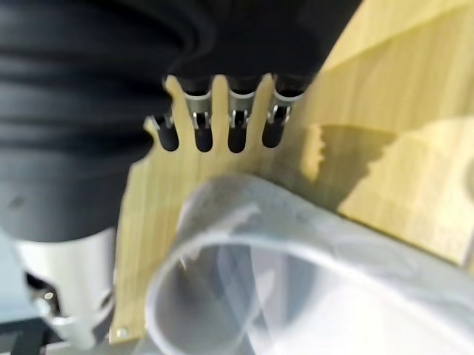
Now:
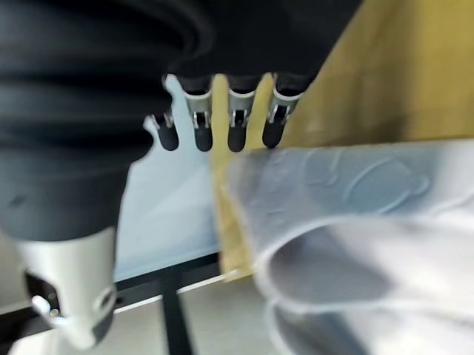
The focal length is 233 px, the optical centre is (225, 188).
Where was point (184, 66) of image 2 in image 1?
on the gripper
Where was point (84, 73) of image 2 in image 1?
on the gripper
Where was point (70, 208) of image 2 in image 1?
on the gripper
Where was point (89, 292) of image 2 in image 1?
on the gripper
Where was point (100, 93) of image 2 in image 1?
on the gripper
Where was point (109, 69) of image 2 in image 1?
on the gripper
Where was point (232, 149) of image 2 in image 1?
on the gripper
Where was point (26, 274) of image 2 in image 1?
on the gripper
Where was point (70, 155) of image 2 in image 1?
on the gripper
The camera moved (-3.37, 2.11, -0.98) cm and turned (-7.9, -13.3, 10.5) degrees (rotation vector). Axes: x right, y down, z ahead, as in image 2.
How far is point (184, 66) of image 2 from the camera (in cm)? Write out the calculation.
In image 1: it moves with the camera, so can't triangulate
Depth by eye ≈ 6.8 cm
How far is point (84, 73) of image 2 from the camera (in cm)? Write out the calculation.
In image 1: it moves with the camera, so can't triangulate
Depth by eye ≈ 4.4 cm
